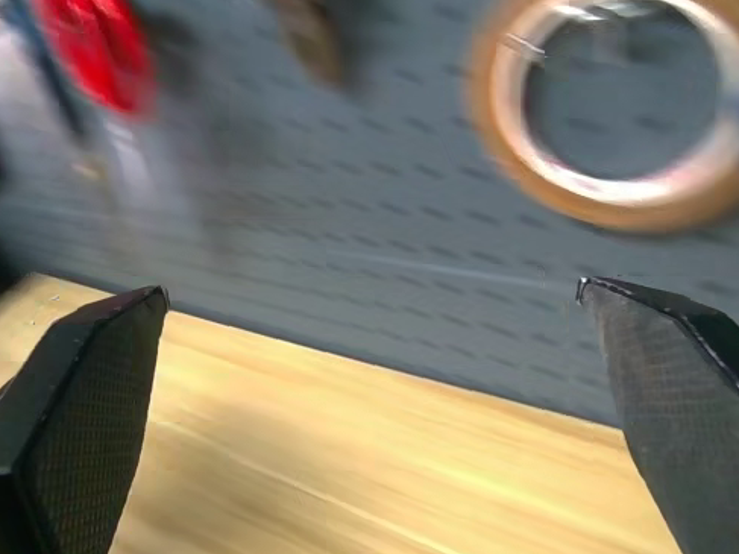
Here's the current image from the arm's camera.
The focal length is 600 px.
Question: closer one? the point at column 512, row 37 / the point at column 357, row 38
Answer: the point at column 512, row 37

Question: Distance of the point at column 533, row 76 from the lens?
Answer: about 22.2 centimeters

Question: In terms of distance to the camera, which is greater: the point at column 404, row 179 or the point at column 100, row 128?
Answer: the point at column 100, row 128

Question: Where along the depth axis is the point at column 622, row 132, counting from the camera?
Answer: about 22.1 centimeters

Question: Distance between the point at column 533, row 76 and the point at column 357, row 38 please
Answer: about 7.6 centimeters

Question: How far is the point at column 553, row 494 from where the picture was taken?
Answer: about 31.2 centimeters

